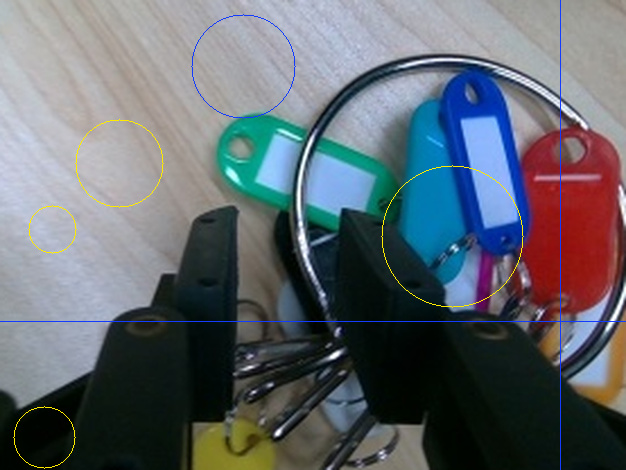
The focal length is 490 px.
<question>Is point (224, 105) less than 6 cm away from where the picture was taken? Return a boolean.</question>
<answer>false</answer>
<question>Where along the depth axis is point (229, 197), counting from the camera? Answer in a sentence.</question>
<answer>From the lens, point (229, 197) is about 12.6 cm away.</answer>
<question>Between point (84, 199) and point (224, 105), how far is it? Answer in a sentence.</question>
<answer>Measured point to point, point (224, 105) and point (84, 199) are 4.3 cm apart.</answer>
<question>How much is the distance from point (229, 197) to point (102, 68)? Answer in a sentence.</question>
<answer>The actual distance between point (229, 197) and point (102, 68) is close to 4.6 cm.</answer>
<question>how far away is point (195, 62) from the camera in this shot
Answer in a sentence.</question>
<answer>The z-distance from the camera to point (195, 62) is 12.2 cm.</answer>
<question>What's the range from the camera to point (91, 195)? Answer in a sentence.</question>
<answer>From the look of it, point (91, 195) is 11.8 cm from the camera.</answer>
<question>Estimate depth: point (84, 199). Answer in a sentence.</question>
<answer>Relative to the camera, point (84, 199) sits at a depth of 11.8 cm.</answer>
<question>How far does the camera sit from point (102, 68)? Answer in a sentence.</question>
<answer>The estimated depth of point (102, 68) from the camera is 11.8 cm.</answer>
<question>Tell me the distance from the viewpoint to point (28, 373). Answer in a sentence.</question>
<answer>The range from the camera to point (28, 373) is 11.7 cm.</answer>
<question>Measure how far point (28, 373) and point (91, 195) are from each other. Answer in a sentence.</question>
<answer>The direct distance between point (28, 373) and point (91, 195) works out to 4.9 cm.</answer>
